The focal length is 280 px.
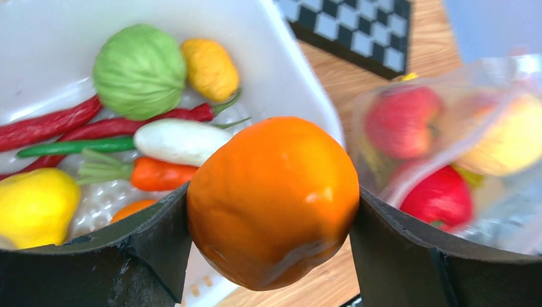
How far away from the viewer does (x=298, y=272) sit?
0.111 meters

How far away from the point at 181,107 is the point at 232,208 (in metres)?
0.300

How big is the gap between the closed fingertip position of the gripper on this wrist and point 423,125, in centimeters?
17.3

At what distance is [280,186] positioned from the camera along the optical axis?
0.096m

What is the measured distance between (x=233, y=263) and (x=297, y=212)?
3.5 centimetres

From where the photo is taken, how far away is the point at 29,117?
0.301 m

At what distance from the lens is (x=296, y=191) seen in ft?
0.311

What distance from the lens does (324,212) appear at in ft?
0.314

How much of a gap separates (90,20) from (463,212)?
39.7 cm

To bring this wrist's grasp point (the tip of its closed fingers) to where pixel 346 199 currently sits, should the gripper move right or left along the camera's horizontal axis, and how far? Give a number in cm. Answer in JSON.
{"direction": "right", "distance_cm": 2.8}

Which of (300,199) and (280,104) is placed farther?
(280,104)

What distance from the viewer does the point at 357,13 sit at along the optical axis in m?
0.467

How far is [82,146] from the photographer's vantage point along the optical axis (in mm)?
293

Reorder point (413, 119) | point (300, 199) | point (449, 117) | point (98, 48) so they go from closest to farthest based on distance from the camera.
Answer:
point (300, 199) < point (449, 117) < point (413, 119) < point (98, 48)

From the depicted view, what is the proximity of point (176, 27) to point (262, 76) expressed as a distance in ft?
0.375

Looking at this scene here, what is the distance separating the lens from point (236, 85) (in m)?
0.355

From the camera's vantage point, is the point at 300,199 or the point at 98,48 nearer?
the point at 300,199

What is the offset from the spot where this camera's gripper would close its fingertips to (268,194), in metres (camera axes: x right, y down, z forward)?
(-0.001, -0.004, -0.054)

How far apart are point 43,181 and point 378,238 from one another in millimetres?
295

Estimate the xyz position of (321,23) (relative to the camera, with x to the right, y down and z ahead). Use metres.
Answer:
(0.072, -0.209, 0.434)

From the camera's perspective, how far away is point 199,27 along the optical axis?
1.086 feet

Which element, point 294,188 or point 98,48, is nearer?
point 294,188

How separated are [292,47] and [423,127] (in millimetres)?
148

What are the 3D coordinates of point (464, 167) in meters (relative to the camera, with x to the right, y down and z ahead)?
(0.164, 0.010, 0.237)

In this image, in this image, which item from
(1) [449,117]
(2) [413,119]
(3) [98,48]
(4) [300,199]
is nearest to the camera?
(4) [300,199]

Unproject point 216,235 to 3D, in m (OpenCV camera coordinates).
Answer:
(-0.023, 0.030, 0.104)

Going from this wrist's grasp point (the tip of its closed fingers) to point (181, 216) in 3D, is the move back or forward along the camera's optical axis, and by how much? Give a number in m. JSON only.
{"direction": "back", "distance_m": 0.032}
